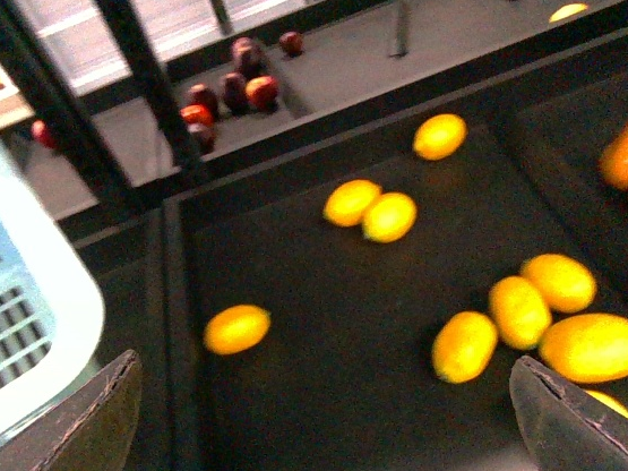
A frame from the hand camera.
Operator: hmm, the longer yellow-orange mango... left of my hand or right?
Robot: Right.
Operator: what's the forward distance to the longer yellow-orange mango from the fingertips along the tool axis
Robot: It's 26.0 centimeters.
